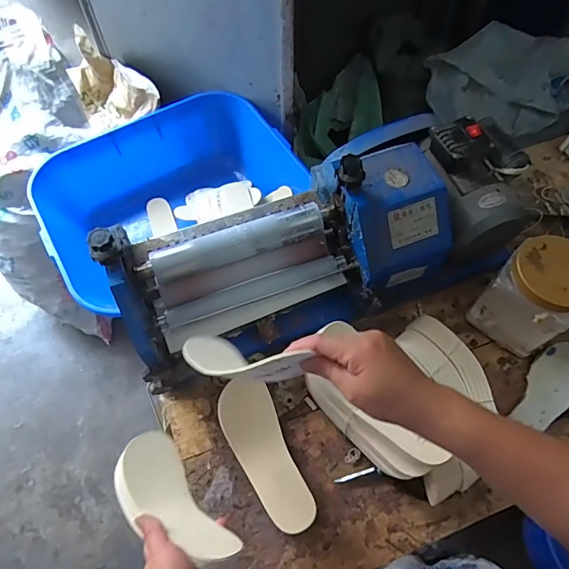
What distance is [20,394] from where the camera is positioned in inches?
57.01

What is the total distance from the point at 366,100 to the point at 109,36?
0.89 metres

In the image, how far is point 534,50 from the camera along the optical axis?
134.8cm

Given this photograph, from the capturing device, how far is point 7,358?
152.4 centimetres

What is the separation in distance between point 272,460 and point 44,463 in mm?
1037

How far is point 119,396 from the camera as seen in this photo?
4.823 ft

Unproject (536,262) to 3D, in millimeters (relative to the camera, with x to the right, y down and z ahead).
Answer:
(366, -32, 649)

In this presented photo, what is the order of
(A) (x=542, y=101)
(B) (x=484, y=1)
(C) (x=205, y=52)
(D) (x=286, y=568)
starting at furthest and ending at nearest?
(B) (x=484, y=1), (A) (x=542, y=101), (C) (x=205, y=52), (D) (x=286, y=568)

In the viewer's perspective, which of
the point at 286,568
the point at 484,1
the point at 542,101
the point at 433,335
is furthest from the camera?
the point at 484,1

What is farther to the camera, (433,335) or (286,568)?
(433,335)

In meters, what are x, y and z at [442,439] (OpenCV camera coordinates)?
(0.128, 0.126, 0.363)

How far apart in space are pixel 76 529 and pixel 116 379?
0.44 metres

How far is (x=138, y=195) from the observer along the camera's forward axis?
1247 millimetres

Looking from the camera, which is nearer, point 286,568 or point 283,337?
point 286,568

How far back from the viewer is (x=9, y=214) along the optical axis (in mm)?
1240

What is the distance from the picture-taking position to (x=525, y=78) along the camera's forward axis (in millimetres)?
1342

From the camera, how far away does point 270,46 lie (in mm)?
1027

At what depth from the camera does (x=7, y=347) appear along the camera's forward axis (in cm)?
155.2

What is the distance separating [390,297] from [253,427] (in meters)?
0.31

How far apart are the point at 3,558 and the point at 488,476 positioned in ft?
4.72

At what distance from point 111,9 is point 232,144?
0.47 meters

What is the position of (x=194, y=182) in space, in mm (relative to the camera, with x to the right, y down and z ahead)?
(-260, -295, 1286)
